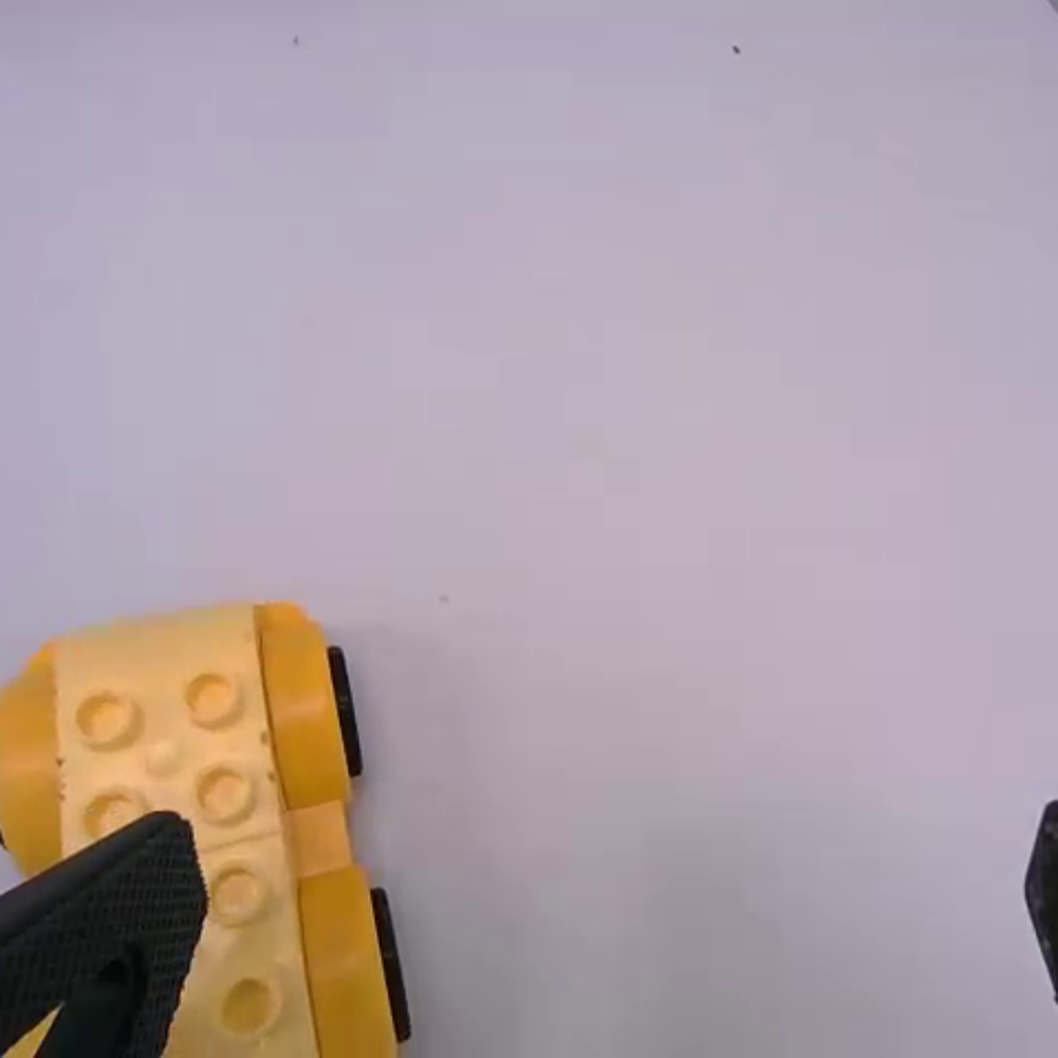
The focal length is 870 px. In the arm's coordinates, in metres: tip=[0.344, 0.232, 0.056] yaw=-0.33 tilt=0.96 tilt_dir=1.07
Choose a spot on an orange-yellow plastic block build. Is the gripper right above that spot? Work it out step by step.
Orange-yellow plastic block build: pixel (195, 715)
Going straight down, the gripper lands at: (504, 920)
Gap right in the picture ~ -0.058 m
Gap up in the picture ~ 0.027 m
Picture right, in the arm's axes = (cos(yaw), sin(yaw)) = (cos(-0.33), sin(-0.33)) = (0.946, -0.324)
Picture up, in the arm's axes = (-sin(yaw), cos(yaw)) = (0.324, 0.946)
Move = gap right * picture right + gap up * picture up = -0.058 * (0.946, -0.324) + 0.027 * (0.324, 0.946) = (-0.046, 0.044) m
New position = tip + move = (0.344, 0.232) + (-0.046, 0.044) = (0.298, 0.276) m
Length of the move = sqrt((-0.046)**2 + 0.044**2) = 0.064 m
Lined up (within 0.02 m)? 0.064 >= 0.02, so no
